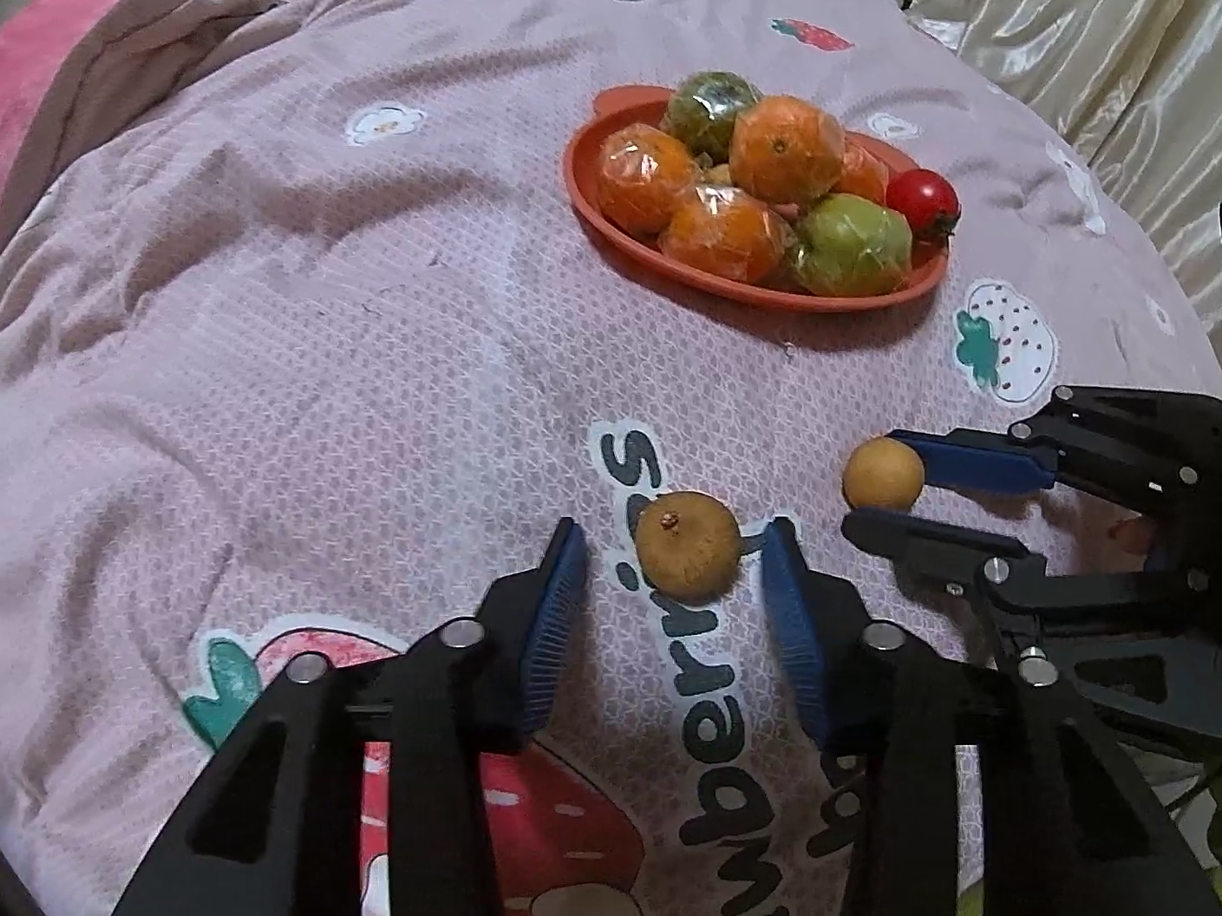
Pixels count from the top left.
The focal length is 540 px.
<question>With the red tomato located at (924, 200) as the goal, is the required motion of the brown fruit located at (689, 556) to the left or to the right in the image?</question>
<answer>right</answer>
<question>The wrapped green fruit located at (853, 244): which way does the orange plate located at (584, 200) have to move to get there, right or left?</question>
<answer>right</answer>
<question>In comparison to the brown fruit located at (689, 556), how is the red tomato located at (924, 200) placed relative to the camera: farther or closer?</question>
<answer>farther</answer>
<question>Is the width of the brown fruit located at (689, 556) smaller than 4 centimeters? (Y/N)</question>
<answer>Y</answer>
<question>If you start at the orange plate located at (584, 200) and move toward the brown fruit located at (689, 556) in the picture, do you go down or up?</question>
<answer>down</answer>
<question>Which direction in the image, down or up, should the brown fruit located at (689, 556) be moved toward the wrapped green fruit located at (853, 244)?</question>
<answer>up</answer>
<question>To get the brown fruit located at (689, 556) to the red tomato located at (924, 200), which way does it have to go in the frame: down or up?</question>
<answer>up</answer>
